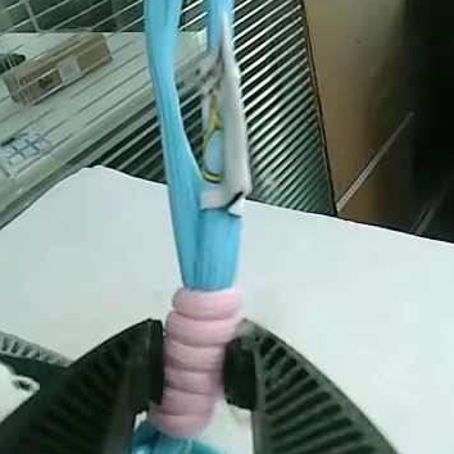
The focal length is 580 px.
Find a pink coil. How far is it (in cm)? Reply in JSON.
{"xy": [201, 330], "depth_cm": 11.8}
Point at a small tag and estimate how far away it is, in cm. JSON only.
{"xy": [223, 136], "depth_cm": 11.7}
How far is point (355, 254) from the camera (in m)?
0.528
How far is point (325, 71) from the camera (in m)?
1.201
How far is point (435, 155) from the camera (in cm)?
175.3
